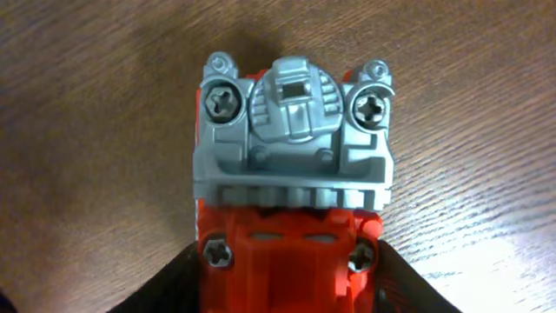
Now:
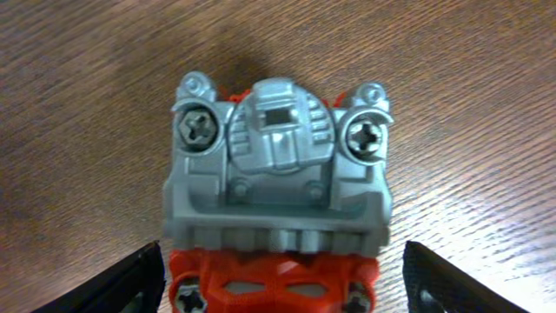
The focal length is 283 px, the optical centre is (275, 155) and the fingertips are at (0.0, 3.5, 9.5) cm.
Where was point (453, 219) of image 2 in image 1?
[444, 178]
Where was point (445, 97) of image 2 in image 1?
[439, 61]
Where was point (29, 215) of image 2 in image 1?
[49, 171]
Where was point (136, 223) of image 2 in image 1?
[148, 178]
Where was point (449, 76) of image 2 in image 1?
[443, 40]
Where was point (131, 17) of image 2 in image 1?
out of view
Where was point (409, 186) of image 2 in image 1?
[404, 146]
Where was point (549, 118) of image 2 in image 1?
[541, 81]
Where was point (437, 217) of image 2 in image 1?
[430, 176]
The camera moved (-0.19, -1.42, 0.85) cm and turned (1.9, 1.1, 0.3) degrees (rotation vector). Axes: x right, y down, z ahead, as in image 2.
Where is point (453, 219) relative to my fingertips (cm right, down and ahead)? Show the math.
Match in image 1: (444, 178)
Lens distortion: small
Without the rotation = (444, 178) rotated by (-1.9, -1.1, -0.3) degrees = (437, 186)
Parallax in y = 186 - 219 = -33 px
Pixels from centre = 186 - 155 = 31 px
Depth = (focal length * move down - pixels from centre * move ahead) / parallax = (283 * (-1.42) - 31 * 0.85) / (-33) = (-401.86 - 26.35) / (-33) = -428.21 / (-33) = 13.0 cm
Right of the camera = (x - centre x) * depth / focal length = (453 - 275) * 13.0 / 283 = 8.2 cm
Down from the camera = (y - centre y) * depth / focal length = (219 - 155) * 13.0 / 283 = 2.9 cm
Offset = (right, down, depth) - fingertips = (8.2, 2.9, 13.0) - (0.0, 3.5, 9.5) = (8.2, -0.6, 3.5) cm
If I closed now, would that point be between the fingertips? no
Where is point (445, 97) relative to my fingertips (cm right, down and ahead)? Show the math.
Match in image 1: (439, 61)
Lens distortion: small
Without the rotation = (439, 61) rotated by (-1.9, -1.1, -0.3) degrees = (430, 71)
Parallax in y = 71 - 97 = -26 px
Pixels from centre = 71 - 155 = -84 px
Depth = (focal length * move down - pixels from centre * move ahead) / parallax = (283 * (-1.42) - (-84) * 0.85) / (-26) = (-401.86 - (-71.4)) / (-26) = -330.46 / (-26) = 12.7 cm
Right of the camera = (x - centre x) * depth / focal length = (445 - 275) * 12.7 / 283 = 7.6 cm
Down from the camera = (y - centre y) * depth / focal length = (97 - 155) * 12.7 / 283 = -2.6 cm
Offset = (right, down, depth) - fingertips = (7.6, -2.6, 12.7) - (0.0, 3.5, 9.5) = (7.6, -6.1, 3.2) cm
If I closed now, would that point be between the fingertips? no
